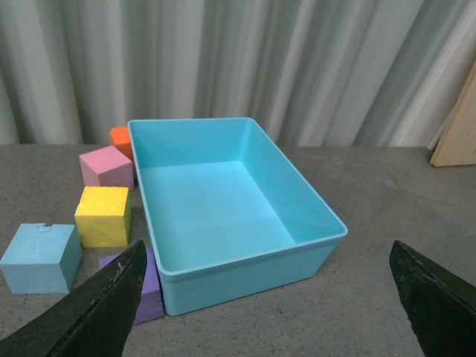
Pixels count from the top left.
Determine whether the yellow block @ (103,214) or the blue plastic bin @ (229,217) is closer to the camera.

the yellow block

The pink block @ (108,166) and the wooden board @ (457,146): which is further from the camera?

the wooden board

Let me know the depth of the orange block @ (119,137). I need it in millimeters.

542 millimeters

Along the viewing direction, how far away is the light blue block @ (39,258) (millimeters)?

327 millimeters

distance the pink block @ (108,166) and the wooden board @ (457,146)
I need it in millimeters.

876 millimeters

